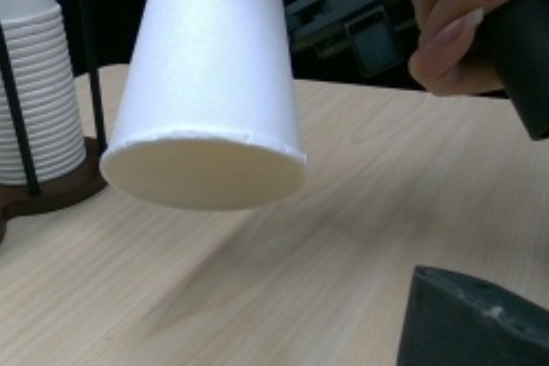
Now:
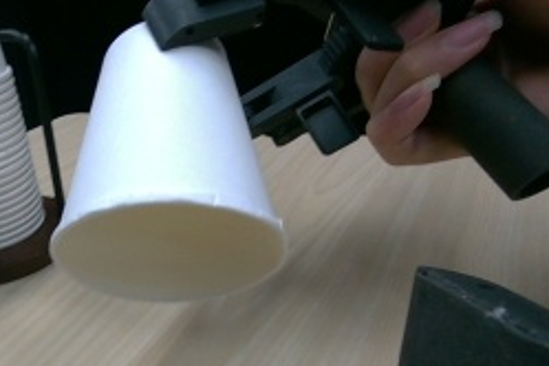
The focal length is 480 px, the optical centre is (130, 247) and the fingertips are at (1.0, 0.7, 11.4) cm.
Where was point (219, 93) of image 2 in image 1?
[262, 24]
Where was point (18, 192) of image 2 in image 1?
[63, 127]
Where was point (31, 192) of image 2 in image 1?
[75, 129]
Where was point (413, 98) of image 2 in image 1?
[454, 34]
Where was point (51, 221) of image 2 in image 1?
[92, 157]
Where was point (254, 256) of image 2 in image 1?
[280, 189]
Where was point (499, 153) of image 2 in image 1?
[533, 94]
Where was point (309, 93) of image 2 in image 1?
[361, 7]
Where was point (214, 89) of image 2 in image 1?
[258, 18]
